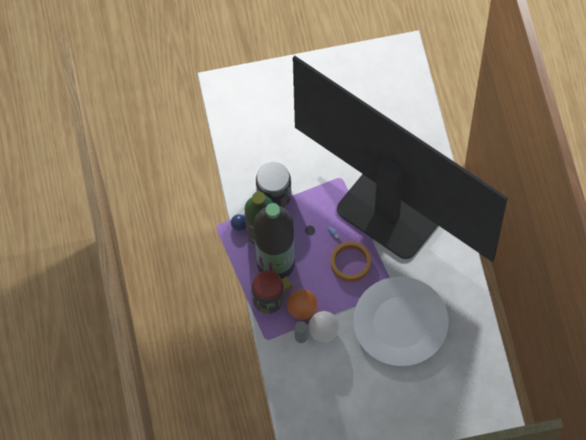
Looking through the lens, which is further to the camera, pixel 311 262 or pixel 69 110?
pixel 69 110

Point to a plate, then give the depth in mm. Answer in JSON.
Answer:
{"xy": [401, 321], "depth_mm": 4454}

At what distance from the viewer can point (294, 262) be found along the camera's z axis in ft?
14.830

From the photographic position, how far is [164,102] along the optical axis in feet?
18.629

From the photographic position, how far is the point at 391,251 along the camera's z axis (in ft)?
14.847

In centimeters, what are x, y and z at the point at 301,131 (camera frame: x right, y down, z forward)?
(2.0, -20.6, 453.4)

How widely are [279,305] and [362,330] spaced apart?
19.8 centimetres

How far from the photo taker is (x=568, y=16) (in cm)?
577.2

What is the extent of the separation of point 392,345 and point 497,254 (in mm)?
982

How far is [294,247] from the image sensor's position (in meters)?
4.422

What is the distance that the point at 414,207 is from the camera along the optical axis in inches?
174.94

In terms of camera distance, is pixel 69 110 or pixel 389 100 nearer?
pixel 389 100

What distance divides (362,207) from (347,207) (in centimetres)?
3.6

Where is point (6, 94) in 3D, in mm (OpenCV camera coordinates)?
(-841, -369, 5696)

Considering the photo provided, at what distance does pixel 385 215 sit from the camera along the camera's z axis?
14.860 feet

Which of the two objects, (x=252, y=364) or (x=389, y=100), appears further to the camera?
(x=252, y=364)

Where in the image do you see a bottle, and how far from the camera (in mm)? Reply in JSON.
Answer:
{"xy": [275, 240], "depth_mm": 4287}

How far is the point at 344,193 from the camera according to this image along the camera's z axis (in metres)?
4.588

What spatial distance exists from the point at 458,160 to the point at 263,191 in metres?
1.227
